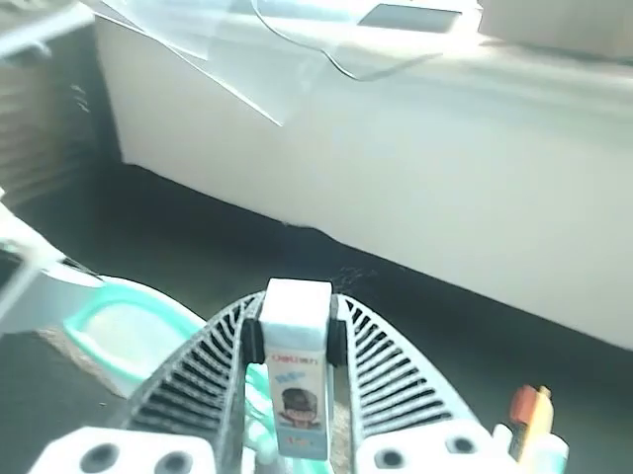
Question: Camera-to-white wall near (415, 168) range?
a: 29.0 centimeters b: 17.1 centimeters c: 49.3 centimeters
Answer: c: 49.3 centimeters

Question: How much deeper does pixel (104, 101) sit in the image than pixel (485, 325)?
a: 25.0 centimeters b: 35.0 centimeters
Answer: a: 25.0 centimeters

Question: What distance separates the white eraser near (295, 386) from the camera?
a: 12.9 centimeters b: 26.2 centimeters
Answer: a: 12.9 centimeters

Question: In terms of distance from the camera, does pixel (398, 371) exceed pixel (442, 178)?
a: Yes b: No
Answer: b: No

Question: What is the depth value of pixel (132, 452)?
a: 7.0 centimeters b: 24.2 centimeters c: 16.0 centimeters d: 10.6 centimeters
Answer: a: 7.0 centimeters

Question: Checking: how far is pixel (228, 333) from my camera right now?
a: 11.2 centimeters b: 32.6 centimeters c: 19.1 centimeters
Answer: a: 11.2 centimeters

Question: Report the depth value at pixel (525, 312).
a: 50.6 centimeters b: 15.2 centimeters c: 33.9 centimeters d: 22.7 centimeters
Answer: a: 50.6 centimeters

